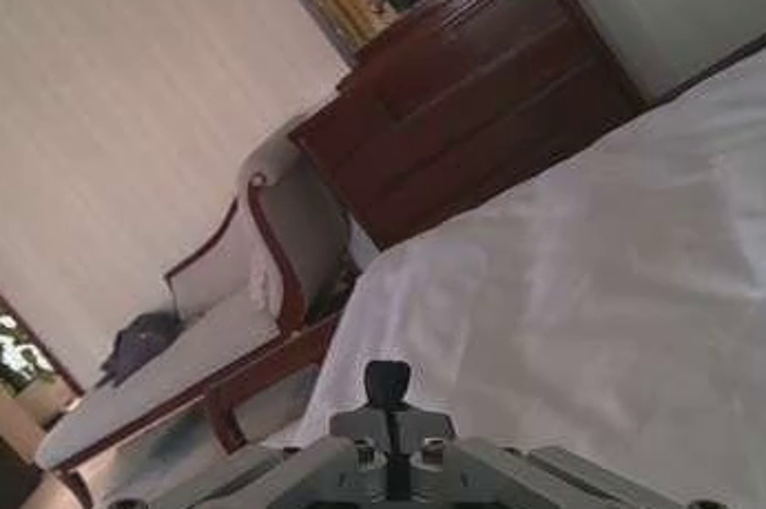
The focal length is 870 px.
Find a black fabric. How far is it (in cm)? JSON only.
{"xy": [149, 333], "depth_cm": 411.0}
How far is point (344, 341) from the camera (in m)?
1.57
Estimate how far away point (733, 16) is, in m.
3.26
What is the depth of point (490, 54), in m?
3.07
